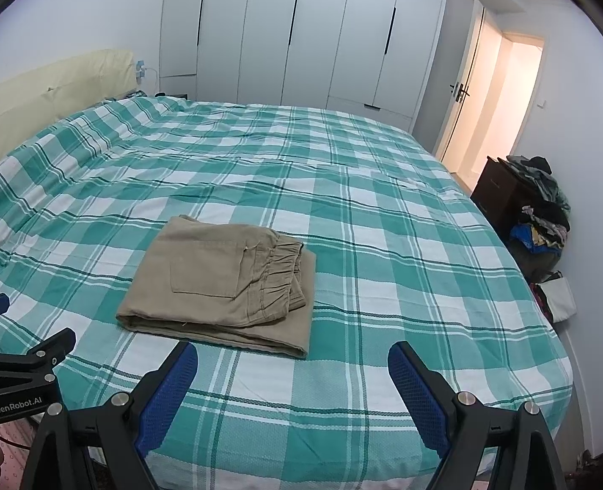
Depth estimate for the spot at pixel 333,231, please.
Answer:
roughly 60.2 cm
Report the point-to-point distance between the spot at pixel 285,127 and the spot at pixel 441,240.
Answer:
roughly 88.6 cm
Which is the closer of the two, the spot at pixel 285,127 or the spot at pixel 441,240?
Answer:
the spot at pixel 441,240
